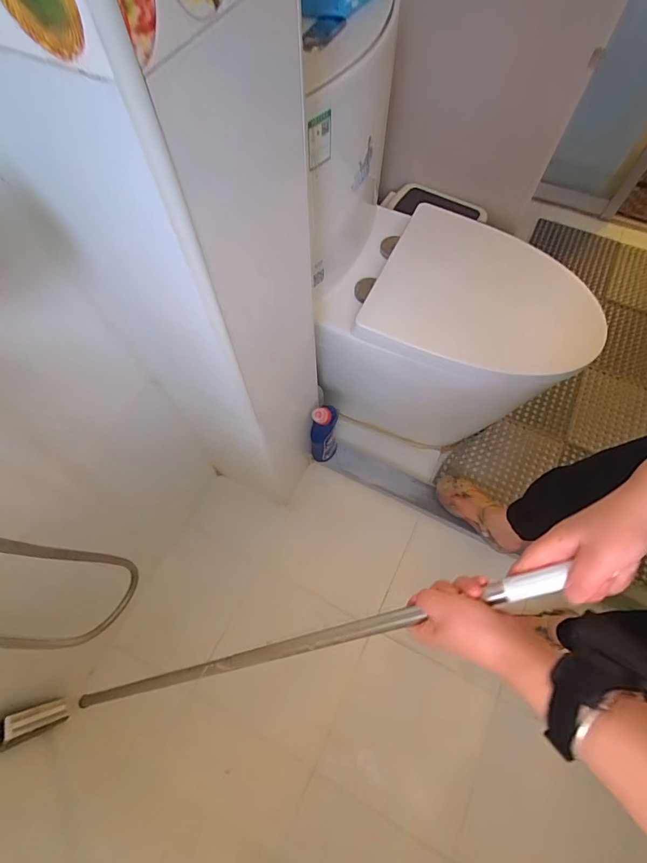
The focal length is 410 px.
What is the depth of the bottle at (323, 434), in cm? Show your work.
Opposite edges: (324, 405), (322, 463)
Real span: about 14.4 cm
Span in pixels = sqrt((324 - 322)^2 + (463 - 405)^2) = 58 px
Distance = focal length * real span / span in pixels = 410 * 14.4 / 58 = 101.8 cm
